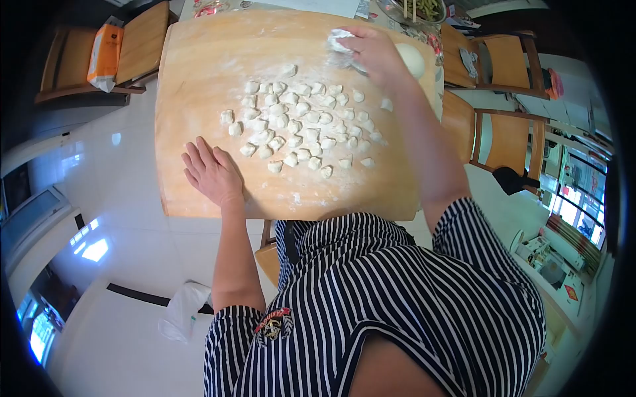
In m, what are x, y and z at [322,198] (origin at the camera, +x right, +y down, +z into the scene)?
(0.030, -0.017, 0.484)

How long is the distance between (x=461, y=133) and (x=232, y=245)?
115.0cm

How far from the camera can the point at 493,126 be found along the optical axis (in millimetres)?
697

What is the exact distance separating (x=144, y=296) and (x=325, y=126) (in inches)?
68.56

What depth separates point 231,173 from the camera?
398 mm

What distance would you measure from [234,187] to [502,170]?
1233 mm

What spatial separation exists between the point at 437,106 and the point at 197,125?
644mm

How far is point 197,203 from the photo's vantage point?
454 mm

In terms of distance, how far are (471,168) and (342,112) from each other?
0.937m

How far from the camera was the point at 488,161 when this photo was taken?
30.91 inches

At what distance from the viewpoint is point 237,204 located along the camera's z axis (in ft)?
1.307

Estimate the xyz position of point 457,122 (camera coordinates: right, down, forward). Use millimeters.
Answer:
(777, -433, 794)

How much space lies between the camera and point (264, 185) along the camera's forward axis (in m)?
0.454

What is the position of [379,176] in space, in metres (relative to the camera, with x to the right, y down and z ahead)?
(0.173, -0.072, 0.479)

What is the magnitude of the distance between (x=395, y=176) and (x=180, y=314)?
4.669 ft

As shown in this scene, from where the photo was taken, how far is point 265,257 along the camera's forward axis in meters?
0.941

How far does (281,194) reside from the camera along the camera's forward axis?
1.542ft

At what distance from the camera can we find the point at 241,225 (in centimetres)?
38.2
